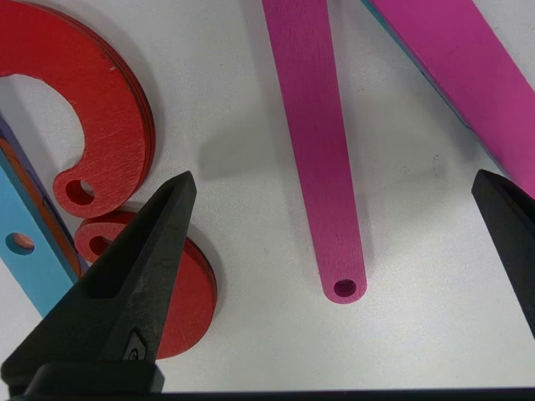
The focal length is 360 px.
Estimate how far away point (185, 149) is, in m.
0.128
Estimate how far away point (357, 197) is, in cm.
13.6
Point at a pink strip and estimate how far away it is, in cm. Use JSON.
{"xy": [297, 17], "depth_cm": 10.6}
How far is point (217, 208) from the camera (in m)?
0.137
